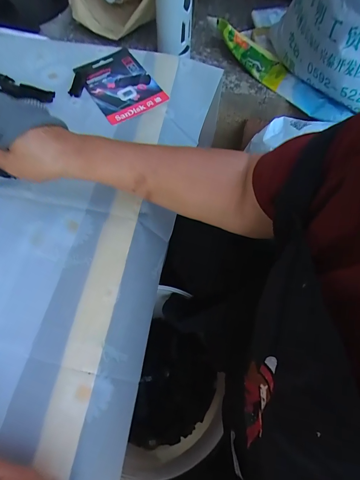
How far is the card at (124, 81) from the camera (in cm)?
46.7
